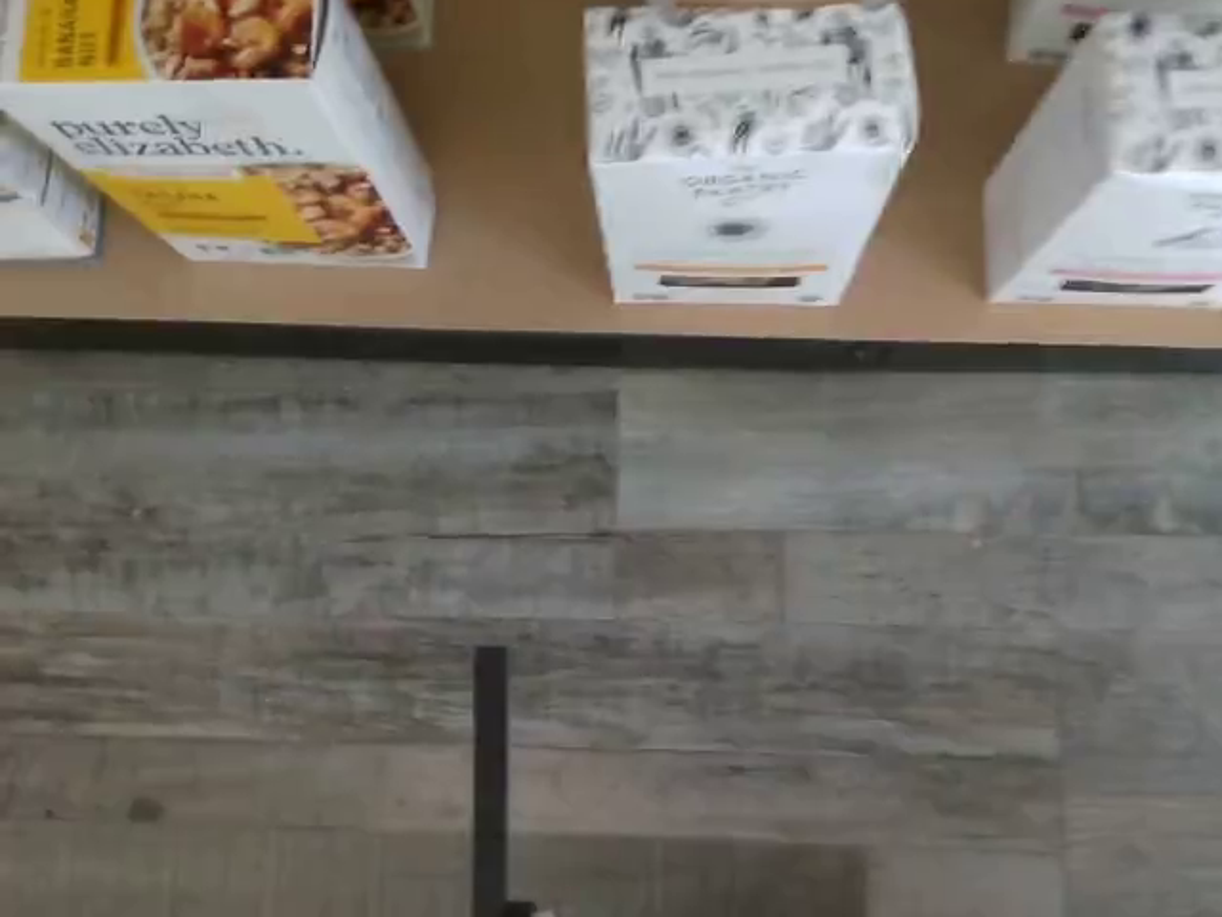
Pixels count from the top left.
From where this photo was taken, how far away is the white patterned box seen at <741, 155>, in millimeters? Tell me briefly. About 435 millimetres from the camera.
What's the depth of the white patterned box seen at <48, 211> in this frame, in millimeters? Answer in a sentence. I'd say 586 millimetres.
